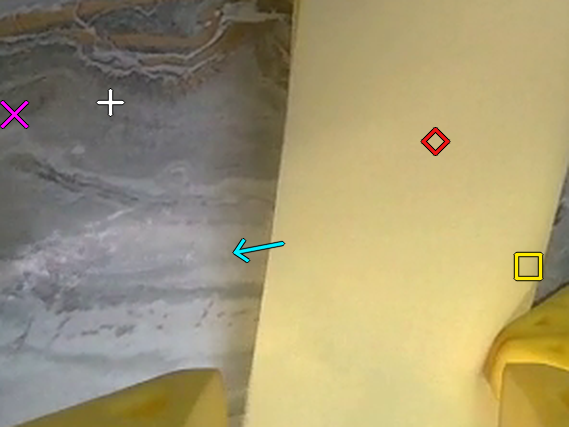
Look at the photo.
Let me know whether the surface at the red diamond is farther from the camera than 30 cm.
No.
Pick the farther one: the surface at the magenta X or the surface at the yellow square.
The surface at the yellow square.
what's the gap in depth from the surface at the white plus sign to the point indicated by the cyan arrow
2.6 cm.
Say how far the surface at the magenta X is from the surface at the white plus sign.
1.3 cm.
